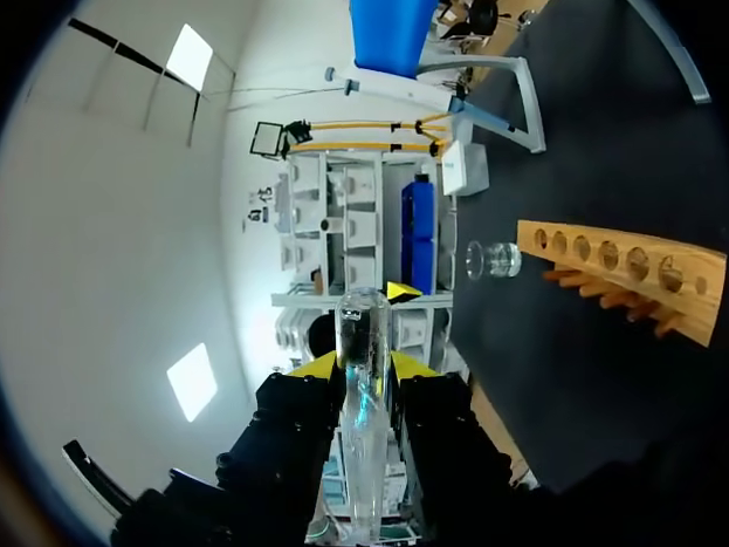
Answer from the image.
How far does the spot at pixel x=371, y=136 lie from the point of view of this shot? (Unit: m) 2.077 m
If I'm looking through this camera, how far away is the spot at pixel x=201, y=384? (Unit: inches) 71.9 in
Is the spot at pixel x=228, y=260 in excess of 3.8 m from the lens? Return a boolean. false
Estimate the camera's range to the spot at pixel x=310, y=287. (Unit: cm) 229.8 cm
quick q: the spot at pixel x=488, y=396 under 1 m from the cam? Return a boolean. true
